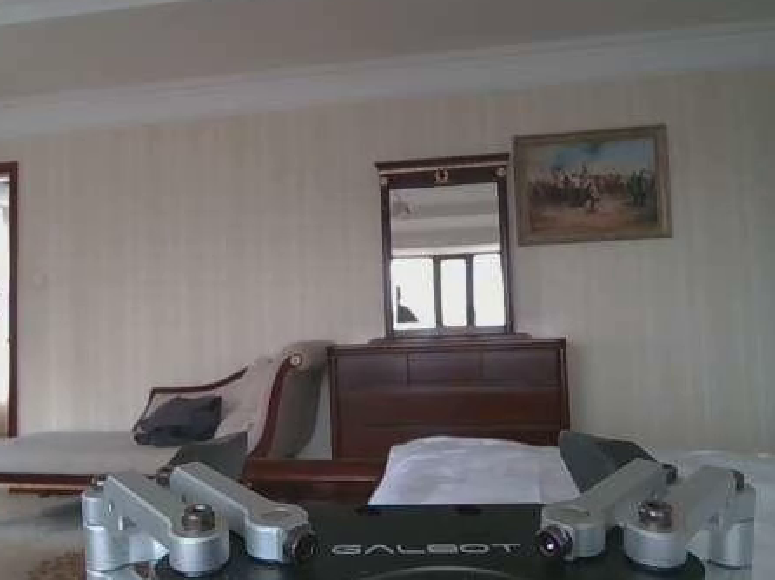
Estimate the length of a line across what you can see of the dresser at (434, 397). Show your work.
True size: about 114.3 cm
Endpoints: (330, 402), (566, 392)
Size in pixels = sqrt((566 - 330)^2 + (402 - 392)^2) = 236 px
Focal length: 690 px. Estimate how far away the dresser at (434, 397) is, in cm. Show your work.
Depth = focal length * true size / size in pixels = 690 * 114.3 / 236 = 334.2 cm
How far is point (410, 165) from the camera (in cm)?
380.9
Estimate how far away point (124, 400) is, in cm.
413.8
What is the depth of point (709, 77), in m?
3.64
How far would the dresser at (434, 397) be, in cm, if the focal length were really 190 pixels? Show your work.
Depth = focal length * true size / size in pixels = 190 * 114.3 / 236 = 92.0 cm
